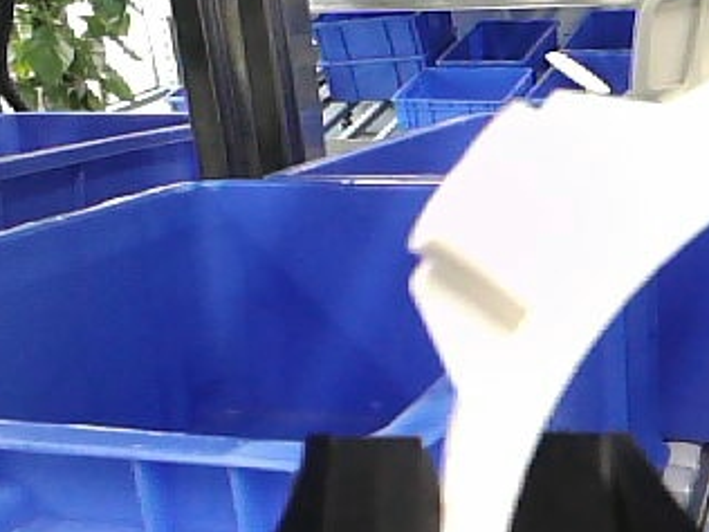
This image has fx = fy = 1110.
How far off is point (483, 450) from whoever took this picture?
10.0cm
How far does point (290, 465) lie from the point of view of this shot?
26.0cm
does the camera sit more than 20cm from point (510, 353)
no
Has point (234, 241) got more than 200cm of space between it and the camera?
no
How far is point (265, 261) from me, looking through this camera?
72.7cm
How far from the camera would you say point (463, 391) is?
10.2cm
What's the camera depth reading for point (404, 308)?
69.4cm
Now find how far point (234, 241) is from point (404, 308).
12.4cm
